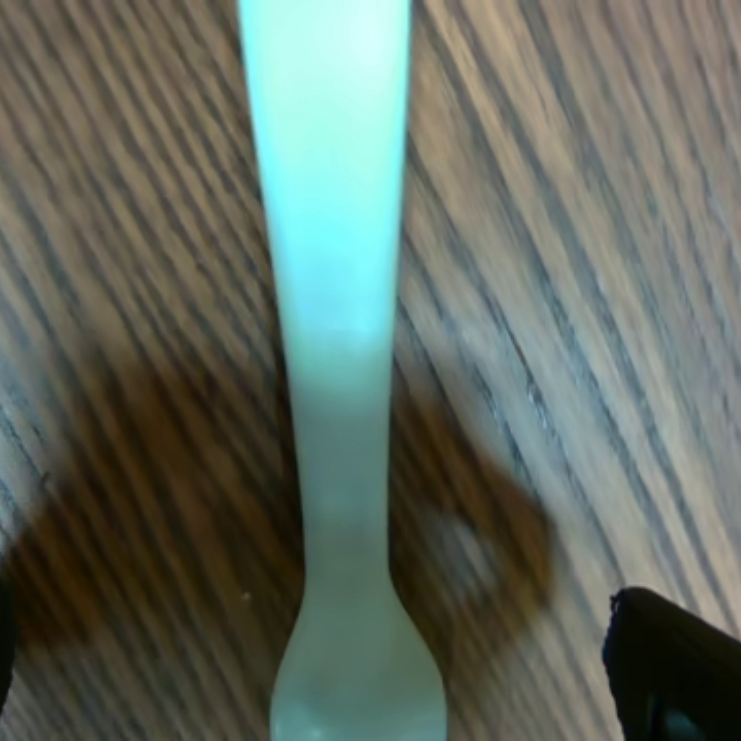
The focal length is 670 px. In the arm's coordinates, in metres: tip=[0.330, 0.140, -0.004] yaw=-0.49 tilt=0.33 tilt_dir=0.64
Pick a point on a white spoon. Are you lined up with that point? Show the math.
White spoon: pixel (359, 686)
Spot straight below the gripper: (301, 589)
Gap right in the picture ≈ 0.008 m
Gap up in the picture ≈ -0.014 m
Picture right, in the arm's axes = (cos(yaw), sin(yaw)) = (cos(-0.49), sin(-0.49)) = (0.882, -0.471)
Picture up, in the arm's axes = (-sin(yaw), cos(yaw)) = (0.471, 0.882)
Move = gap right * picture right + gap up * picture up = 0.008 * (0.882, -0.471) + (-0.014) * (0.471, 0.882) = (0.000, -0.016) m
New position = tip + move = (0.330, 0.140) + (0.000, -0.016) = (0.330, 0.124) m
Length of the move = sqrt(0.000^2 + (-0.016)^2) = 0.016 m
Lined up (within 0.02 m)? 0.016 < 0.02, so yes
